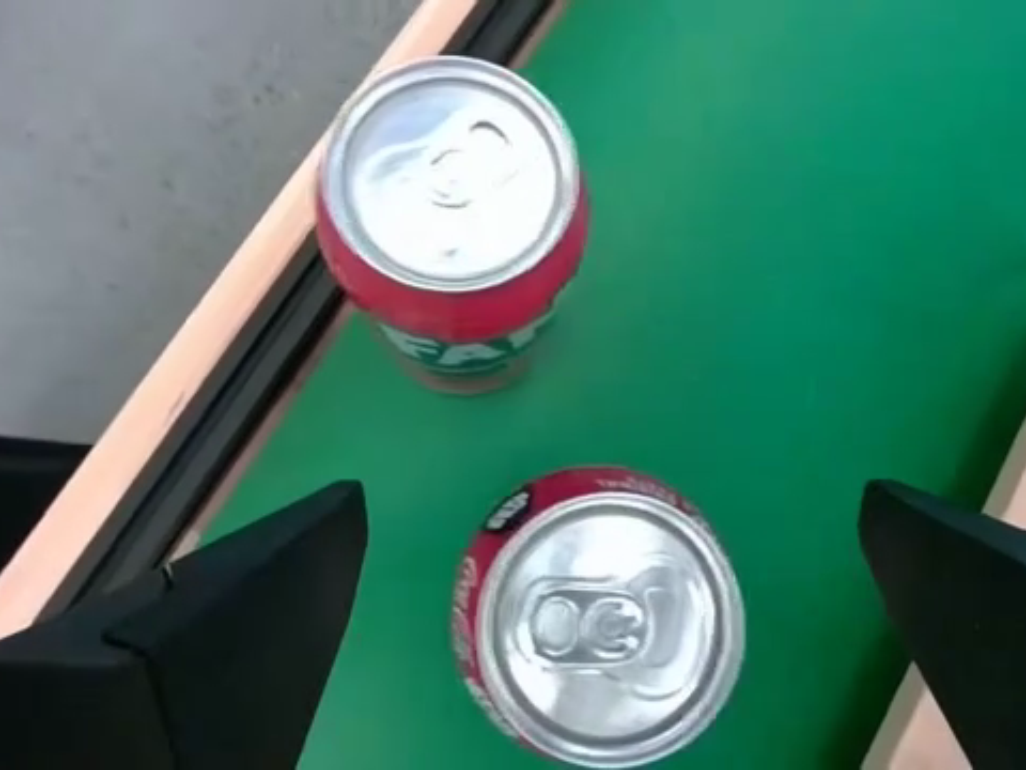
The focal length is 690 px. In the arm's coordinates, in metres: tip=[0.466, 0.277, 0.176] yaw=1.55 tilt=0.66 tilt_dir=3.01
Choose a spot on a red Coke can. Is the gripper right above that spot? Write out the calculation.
Red Coke can: pixel (597, 621)
Spot straight below the gripper: (589, 532)
Error right in the image ≈ 0.001 m
Error up in the image ≈ -0.017 m
Image right, in the arm's axes = (cos(yaw), sin(yaw)) = (cos(1.55), sin(1.55)) = (0.021, 1.000)
Image up, in the arm's axes = (-sin(yaw), cos(yaw)) = (-1.000, 0.021)
Move = error right * image right + error up * image up = 0.001 * (0.021, 1.000) + (-0.017) * (-1.000, 0.021) = (0.017, 0.001) m
New position = tip + move = (0.466, 0.277) + (0.017, 0.001) = (0.483, 0.278) m
Distance to move = sqrt(0.017^2 + 0.001^2) = 0.017 m
Lined up (within 0.02 m)? 0.017 < 0.02, so yes
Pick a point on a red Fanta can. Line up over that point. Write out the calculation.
Red Fanta can: pixel (449, 225)
Spot straight below the gripper: (589, 532)
Error right in the image ≈ -0.029 m
Error up in the image ≈ 0.062 m
Image right, in the arm's axes = (cos(yaw), sin(yaw)) = (cos(1.55), sin(1.55)) = (0.021, 1.000)
Image up, in the arm's axes = (-sin(yaw), cos(yaw)) = (-1.000, 0.021)
Move = error right * image right + error up * image up = -0.029 * (0.021, 1.000) + 0.062 * (-1.000, 0.021) = (-0.063, -0.028) m
New position = tip + move = (0.466, 0.277) + (-0.063, -0.028) = (0.403, 0.249) m
Distance to move = sqrt((-0.063)^2 + (-0.028)^2) = 0.069 m
Lined up before the move (within 0.02 m)? 0.069 >= 0.02, so no
